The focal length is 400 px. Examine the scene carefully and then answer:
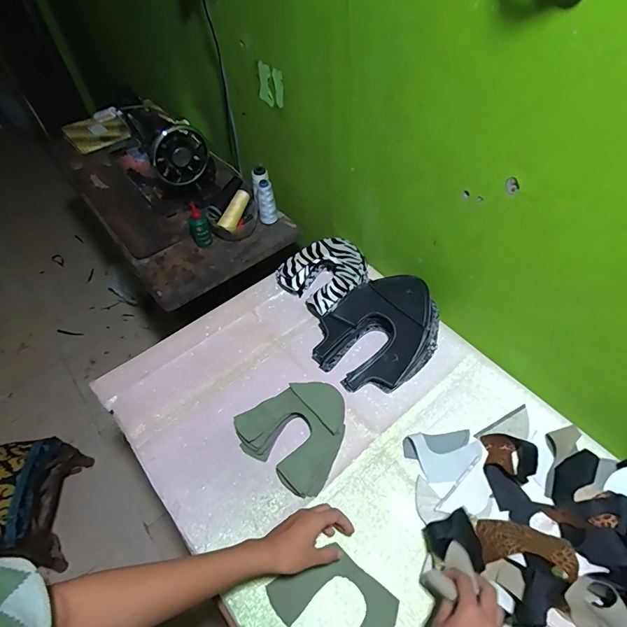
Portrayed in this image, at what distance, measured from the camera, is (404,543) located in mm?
589

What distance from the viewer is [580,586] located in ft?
1.683

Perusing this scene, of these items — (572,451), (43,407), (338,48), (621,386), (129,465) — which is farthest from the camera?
(43,407)

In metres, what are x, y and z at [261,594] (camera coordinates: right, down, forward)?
(-0.073, 0.394, 0.558)

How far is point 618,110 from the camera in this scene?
0.408m

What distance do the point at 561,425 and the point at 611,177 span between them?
1.368ft

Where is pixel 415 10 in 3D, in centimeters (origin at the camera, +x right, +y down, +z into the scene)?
(13.7, -40.7, 53.6)

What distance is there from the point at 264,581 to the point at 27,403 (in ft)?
4.985

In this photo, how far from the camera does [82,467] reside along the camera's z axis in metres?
1.456

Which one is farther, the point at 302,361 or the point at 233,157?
the point at 233,157

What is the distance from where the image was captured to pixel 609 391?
593 millimetres

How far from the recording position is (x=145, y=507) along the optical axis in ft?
4.457

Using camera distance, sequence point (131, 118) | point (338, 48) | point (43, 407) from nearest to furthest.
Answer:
point (338, 48), point (131, 118), point (43, 407)

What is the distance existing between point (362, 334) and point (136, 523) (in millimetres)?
1091

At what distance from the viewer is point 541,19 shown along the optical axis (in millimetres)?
419

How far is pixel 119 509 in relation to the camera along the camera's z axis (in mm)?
1361

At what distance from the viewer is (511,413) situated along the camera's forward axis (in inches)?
27.42

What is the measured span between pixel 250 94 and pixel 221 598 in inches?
41.67

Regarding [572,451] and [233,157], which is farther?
[233,157]

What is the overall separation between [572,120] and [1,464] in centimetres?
145.9

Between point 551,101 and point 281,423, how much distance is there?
589 mm

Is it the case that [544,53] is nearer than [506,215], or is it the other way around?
[544,53]

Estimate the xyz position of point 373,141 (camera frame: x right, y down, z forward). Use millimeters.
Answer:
(109, -314, 725)
